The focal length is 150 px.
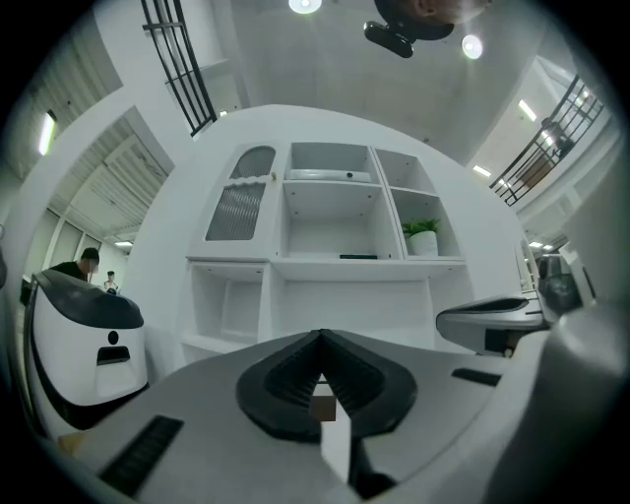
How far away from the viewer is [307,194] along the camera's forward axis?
581 mm

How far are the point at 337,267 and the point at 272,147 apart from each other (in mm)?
639

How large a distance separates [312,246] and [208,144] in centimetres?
160.2

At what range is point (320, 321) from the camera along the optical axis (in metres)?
0.563

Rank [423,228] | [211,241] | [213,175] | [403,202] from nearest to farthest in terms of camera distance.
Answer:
[211,241]
[423,228]
[403,202]
[213,175]

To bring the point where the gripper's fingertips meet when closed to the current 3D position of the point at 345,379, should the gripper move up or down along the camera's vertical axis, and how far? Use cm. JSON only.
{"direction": "down", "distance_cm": 2.4}

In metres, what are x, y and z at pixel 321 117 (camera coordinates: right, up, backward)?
(0.035, 1.413, -1.220)

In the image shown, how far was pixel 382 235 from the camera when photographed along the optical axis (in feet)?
1.801

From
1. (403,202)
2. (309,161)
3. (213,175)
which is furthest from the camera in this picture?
(213,175)

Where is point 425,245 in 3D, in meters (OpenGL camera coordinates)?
(0.380, 0.031, -0.460)

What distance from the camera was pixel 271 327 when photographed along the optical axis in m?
0.391

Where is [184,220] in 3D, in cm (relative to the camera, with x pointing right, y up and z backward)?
(-83.2, 21.5, -73.6)

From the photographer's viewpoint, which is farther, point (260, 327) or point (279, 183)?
point (279, 183)

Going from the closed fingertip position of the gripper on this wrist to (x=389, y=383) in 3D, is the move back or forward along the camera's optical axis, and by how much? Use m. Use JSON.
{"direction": "back", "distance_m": 0.067}

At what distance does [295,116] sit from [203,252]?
1694 mm

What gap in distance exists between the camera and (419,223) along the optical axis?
468mm

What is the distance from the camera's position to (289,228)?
0.687 m

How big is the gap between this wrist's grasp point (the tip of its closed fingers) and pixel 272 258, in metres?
0.337

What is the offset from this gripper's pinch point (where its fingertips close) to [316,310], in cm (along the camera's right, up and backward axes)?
(-1.4, -17.4, -46.8)

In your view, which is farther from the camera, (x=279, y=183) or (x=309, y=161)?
(x=309, y=161)

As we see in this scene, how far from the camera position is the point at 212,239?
0.424 m

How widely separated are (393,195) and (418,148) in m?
1.074

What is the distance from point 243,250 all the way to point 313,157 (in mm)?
625

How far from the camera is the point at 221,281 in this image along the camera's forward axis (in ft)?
1.826

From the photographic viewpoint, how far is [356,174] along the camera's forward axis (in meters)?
0.544

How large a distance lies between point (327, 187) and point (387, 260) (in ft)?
1.143

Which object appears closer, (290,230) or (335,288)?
(335,288)
